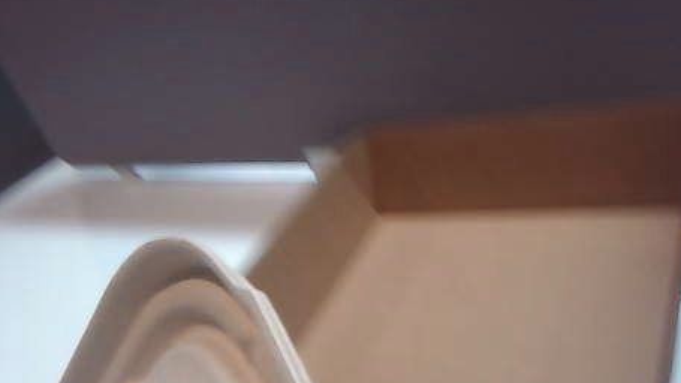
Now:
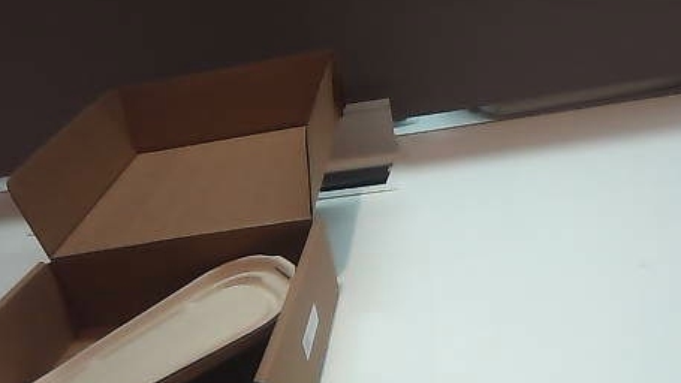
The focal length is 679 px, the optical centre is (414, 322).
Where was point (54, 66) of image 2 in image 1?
[295, 54]
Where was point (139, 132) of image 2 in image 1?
[388, 190]
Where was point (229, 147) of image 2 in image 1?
[508, 234]
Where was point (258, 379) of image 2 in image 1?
out of view
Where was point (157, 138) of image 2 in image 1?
[410, 200]
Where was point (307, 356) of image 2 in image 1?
out of view
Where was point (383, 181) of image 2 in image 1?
out of view
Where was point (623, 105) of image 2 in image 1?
out of view
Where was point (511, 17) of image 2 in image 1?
out of view
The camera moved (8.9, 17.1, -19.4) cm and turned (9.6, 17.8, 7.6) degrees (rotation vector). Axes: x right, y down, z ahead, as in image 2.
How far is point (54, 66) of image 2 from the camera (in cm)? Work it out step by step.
Match in image 1: (295, 54)
Lens distortion: small
Without the rotation = (295, 54) rotated by (-9.6, -17.8, -7.6) degrees = (39, 189)
Parallax in y = 189 - 66 = 123 px
Pixels from centre = 189 - 322 = -133 px
Depth = (focal length × move down - pixels from centre × move ahead) / parallax = (679 × 17.1 - (-133) × (-19.4)) / 123 = (11610.9 - 2580.2) / 123 = 9030.7 / 123 = 73.4 cm
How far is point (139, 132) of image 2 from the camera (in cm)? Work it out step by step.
Match in image 1: (388, 190)
Lens distortion: small
Without the rotation = (388, 190) rotated by (-9.6, -17.8, -7.6) degrees = (159, 321)
Parallax in y = 321 - 132 = 189 px
Pixels from centre = 321 - 322 = -1 px
Depth = (focal length × move down - pixels from centre × move ahead) / parallax = (679 × 17.1 - (-1) × (-19.4)) / 189 = (11610.9 - 19.4) / 189 = 11591.5 / 189 = 61.3 cm
